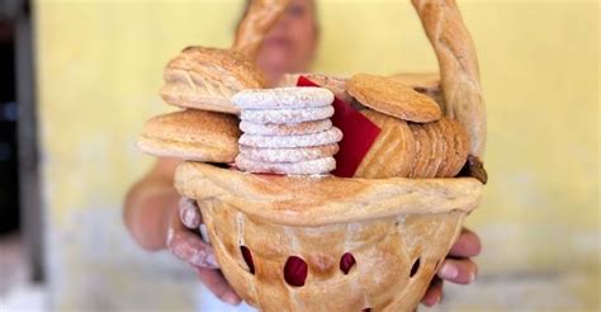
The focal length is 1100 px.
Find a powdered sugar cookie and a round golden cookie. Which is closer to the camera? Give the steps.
Powdered sugar cookie: pixel (292, 140), depth ≈ 77.5 cm
Round golden cookie: pixel (208, 79), depth ≈ 85.5 cm
Depths: 77.5 < 85.5
Answer: powdered sugar cookie
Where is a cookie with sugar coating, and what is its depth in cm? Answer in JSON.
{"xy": [283, 98], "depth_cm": 76.6}
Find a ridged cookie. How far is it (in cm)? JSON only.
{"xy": [192, 136], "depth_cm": 83.7}
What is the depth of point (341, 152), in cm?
82.4
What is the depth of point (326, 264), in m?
0.808
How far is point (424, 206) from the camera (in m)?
0.791
